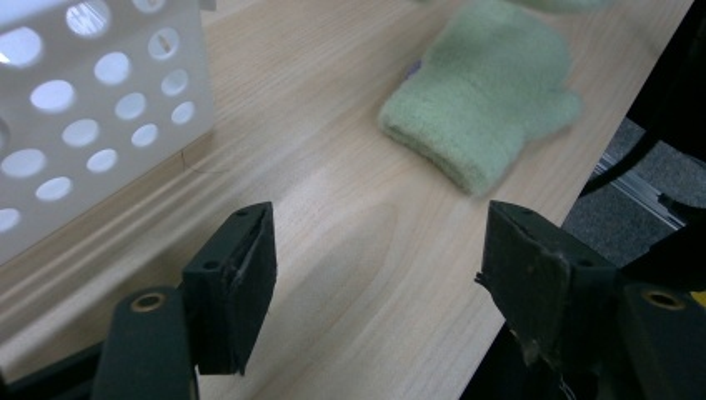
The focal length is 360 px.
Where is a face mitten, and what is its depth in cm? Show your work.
Pixel: (483, 99)
Opposite edges: (429, 49), (538, 136)
Size in pixels = sqrt((538 - 429)^2 + (136 - 49)^2) = 139 px
Actual size ≈ 6.7 cm
Distance = focal length * actual size / size in pixels = 360 * 6.7 / 139 = 17.4 cm
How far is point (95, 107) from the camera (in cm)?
9.7
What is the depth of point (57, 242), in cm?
11.7
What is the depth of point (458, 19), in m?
0.182
